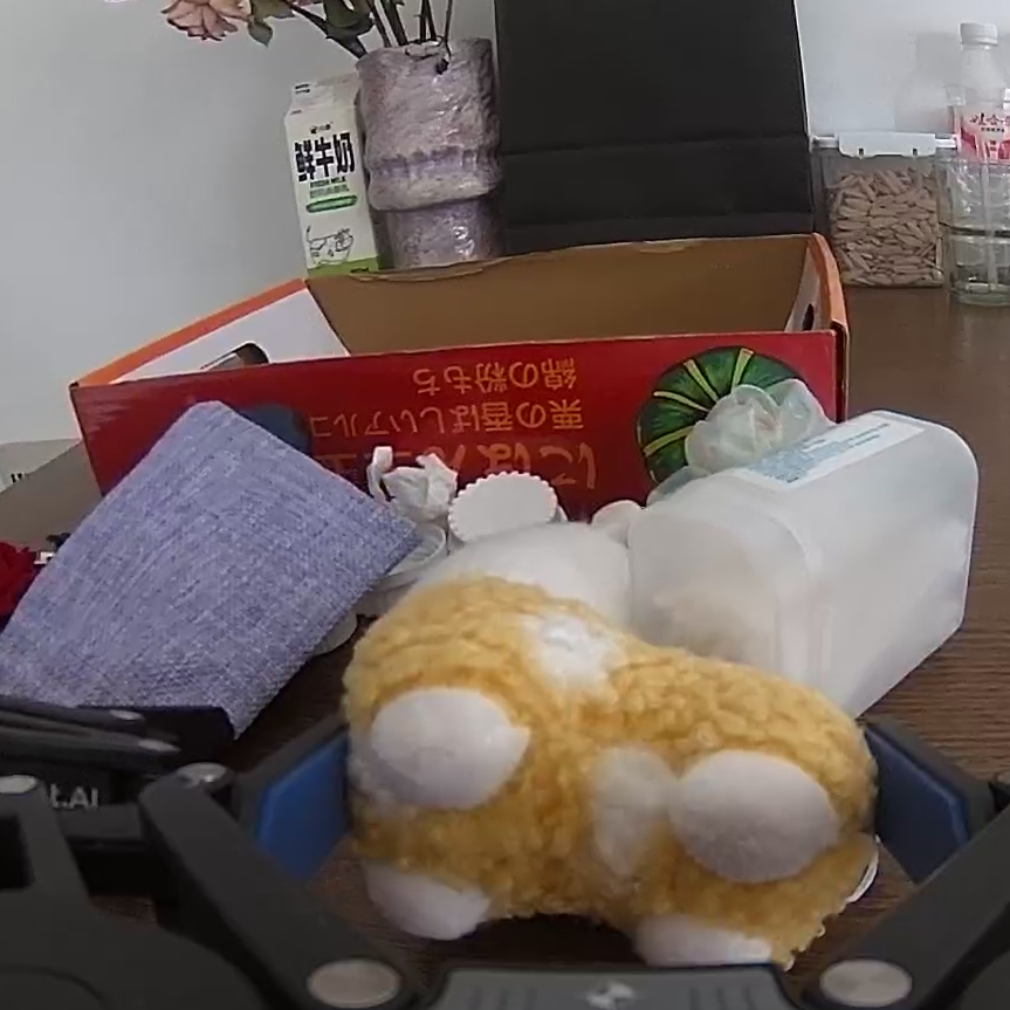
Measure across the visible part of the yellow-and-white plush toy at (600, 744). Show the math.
Actual span: about 7.3 cm
Edge pixels: (350, 744), (865, 744)
Apparent span = 865 - 350 = 515 px
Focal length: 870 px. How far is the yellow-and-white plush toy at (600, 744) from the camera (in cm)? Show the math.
Depth = focal length * actual span / apparent span = 870 * 7.3 / 515 = 12.3 cm
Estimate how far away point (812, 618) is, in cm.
17.5
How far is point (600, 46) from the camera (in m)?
0.64
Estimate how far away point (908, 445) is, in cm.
19.8
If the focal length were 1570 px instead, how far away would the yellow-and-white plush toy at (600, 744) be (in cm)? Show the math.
Depth = focal length * actual span / apparent span = 1570 * 7.3 / 515 = 22.3 cm
